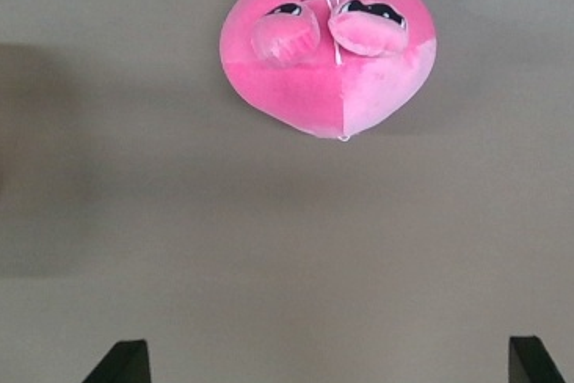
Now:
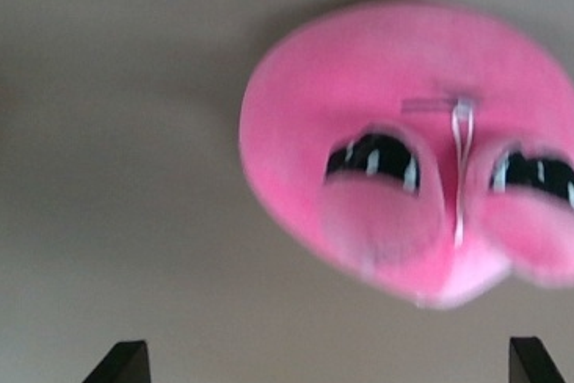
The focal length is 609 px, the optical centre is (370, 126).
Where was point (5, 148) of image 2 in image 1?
[77, 115]
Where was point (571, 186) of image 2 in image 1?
[386, 11]
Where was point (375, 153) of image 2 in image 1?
[279, 8]
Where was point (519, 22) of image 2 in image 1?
out of view
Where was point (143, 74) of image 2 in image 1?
[161, 48]
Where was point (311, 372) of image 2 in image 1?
[301, 257]
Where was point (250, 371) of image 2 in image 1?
[257, 263]
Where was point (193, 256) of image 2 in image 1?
[207, 175]
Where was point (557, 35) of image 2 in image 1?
out of view
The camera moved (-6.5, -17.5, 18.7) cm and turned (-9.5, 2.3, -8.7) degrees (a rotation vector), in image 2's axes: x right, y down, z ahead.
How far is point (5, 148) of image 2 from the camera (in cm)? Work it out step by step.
Match in image 1: (77, 115)
Lens distortion: small
With the camera's turn undone = (77, 115) rotated by (9.5, -2.3, 8.7) degrees = (52, -37)
Disparity in y = -37 - 148 = -185 px
Pixels from centre = -37 - 126 = -163 px
Depth = (focal length * move down - pixels from centre * move ahead) / disparity = (609 * (-17.5) - (-163) * 18.7) / (-185) = (-10657.5 - (-3048.1)) / (-185) = -7609.4 / (-185) = 41.1 cm
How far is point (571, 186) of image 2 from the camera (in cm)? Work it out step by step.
Match in image 1: (386, 11)
Lens distortion: small
With the camera's turn undone = (386, 11) rotated by (9.5, -2.3, 8.7) degrees = (388, -95)
Disparity in y = -95 - 186 = -281 px
Pixels from centre = -95 - 126 = -221 px
Depth = (focal length * move down - pixels from centre * move ahead) / disparity = (609 * (-17.5) - (-221) * 18.7) / (-281) = (-10657.5 - (-4132.7)) / (-281) = -6524.8 / (-281) = 23.2 cm
